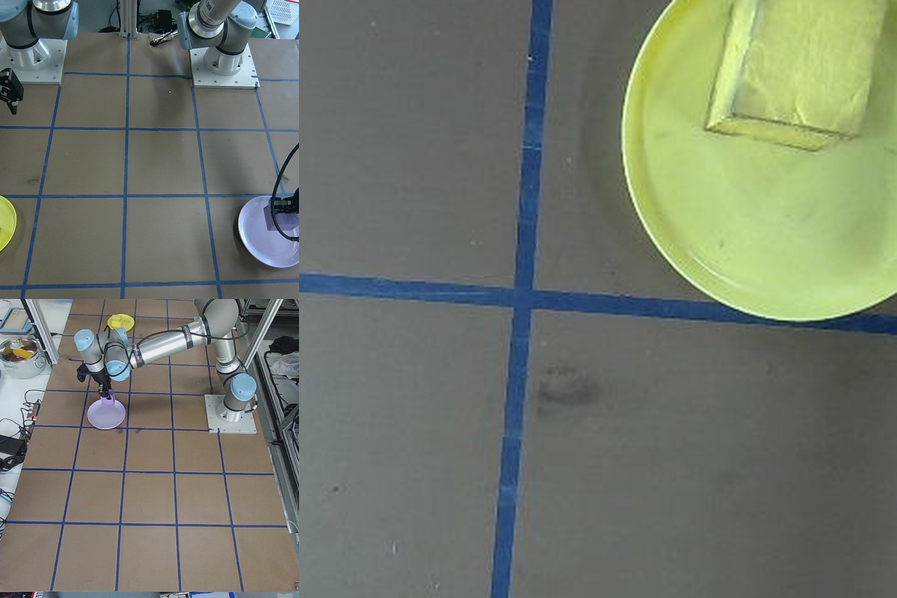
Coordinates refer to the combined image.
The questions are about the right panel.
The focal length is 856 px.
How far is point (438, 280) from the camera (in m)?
0.444
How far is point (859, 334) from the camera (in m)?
0.456
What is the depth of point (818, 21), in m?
0.374
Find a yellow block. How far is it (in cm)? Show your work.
Location: (799, 59)
Edges: (724, 48), (871, 78)
Size in the image = √((871 − 724)² + (78 − 48)²) = 150 px
Actual size ≈ 6.9 cm
Depth = focal length × actual size / size in the image = 856 × 6.9 / 150 = 39.4 cm
